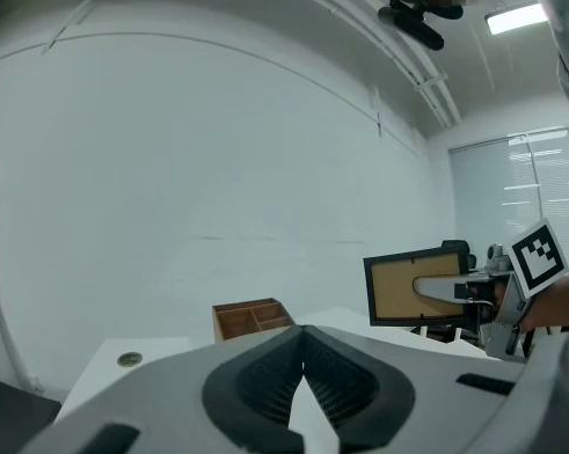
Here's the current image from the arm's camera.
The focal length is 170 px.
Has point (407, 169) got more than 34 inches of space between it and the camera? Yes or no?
yes
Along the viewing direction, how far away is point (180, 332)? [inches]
Looks like 23.5 inches.
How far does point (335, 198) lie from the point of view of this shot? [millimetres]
Looks like 1022 millimetres.
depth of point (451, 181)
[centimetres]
Roughly 179.9 centimetres.
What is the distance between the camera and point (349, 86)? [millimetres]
Roughly 1280 millimetres from the viewpoint.
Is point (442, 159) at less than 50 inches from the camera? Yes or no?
no
